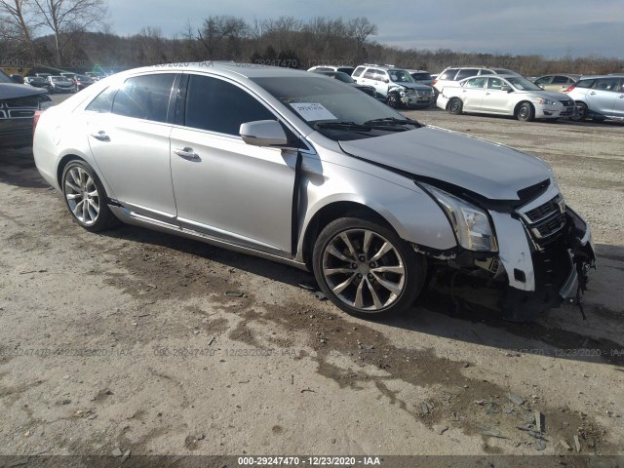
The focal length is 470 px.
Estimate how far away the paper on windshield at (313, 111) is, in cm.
375.0
